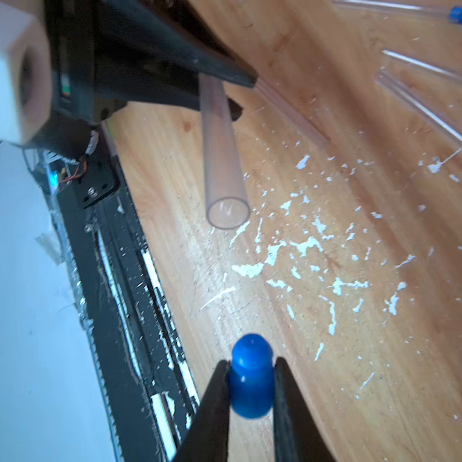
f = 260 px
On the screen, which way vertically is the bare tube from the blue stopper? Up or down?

up

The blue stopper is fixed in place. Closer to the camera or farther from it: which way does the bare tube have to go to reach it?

closer

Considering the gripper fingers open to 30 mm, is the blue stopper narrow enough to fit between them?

yes

